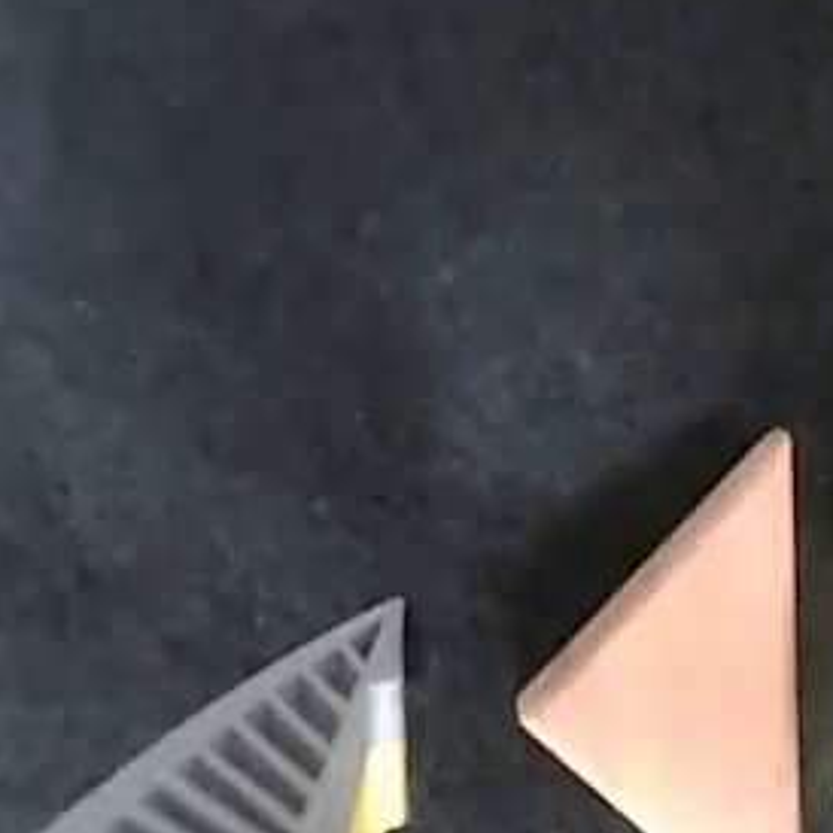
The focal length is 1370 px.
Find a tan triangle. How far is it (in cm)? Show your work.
Position in the image: (664, 703)
Opposite edges: (521, 704), (794, 699)
Size in pixels = √((794 - 521)² + (704 - 699)²) = 273 px
Real size ≈ 2.9 cm
Depth = focal length × real size / size in pixels = 1370 × 2.9 / 273 = 14.6 cm
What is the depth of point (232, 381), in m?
0.136
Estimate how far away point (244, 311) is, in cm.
13.3
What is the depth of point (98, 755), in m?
0.155
